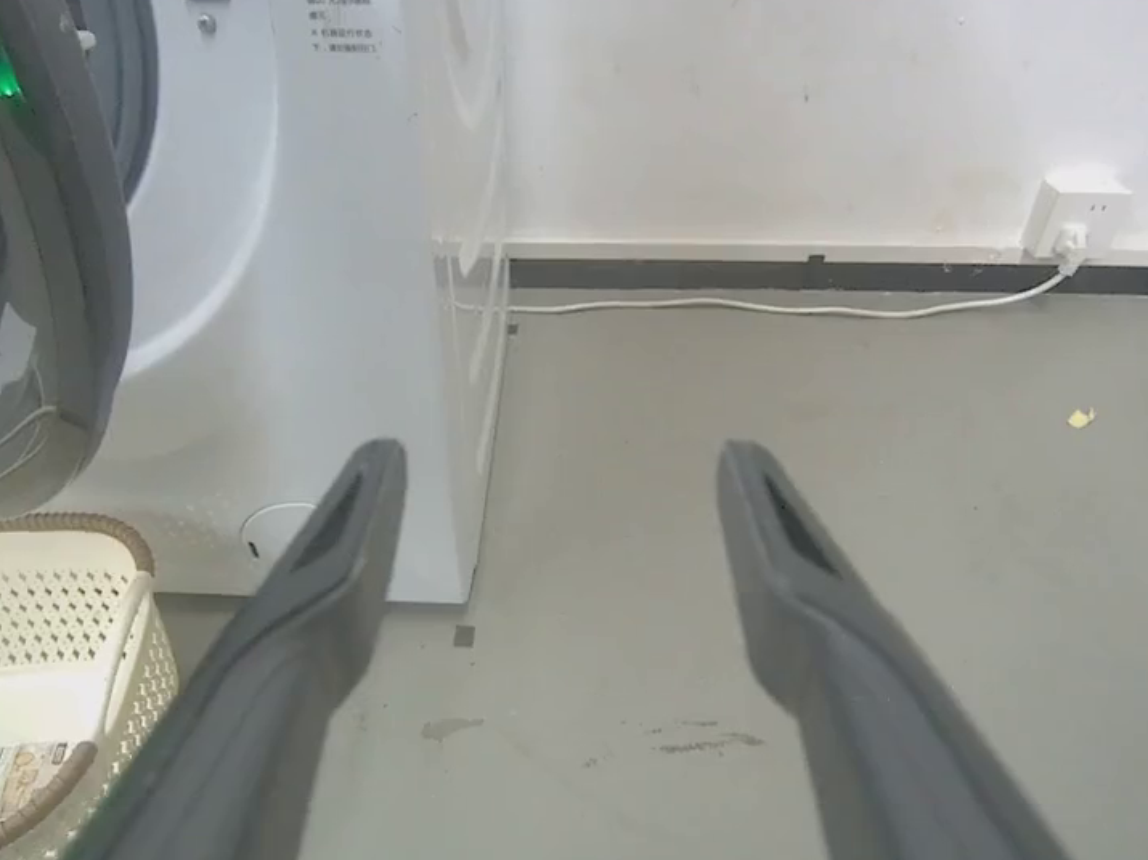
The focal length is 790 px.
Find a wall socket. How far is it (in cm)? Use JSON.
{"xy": [1081, 198], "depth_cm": 90.7}
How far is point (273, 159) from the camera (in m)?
0.40
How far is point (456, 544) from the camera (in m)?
0.58
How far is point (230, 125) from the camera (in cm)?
40.6
